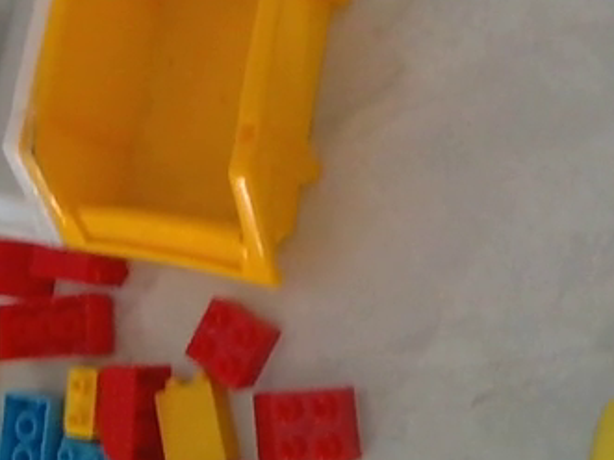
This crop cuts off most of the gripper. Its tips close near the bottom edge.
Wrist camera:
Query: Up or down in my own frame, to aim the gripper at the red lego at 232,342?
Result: down
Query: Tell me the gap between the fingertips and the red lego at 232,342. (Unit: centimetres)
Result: 24.1 cm
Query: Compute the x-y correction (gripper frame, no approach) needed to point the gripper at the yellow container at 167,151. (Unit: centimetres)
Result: left by 2.7 cm; down by 9.2 cm
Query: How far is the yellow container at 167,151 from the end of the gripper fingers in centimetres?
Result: 30.2 cm
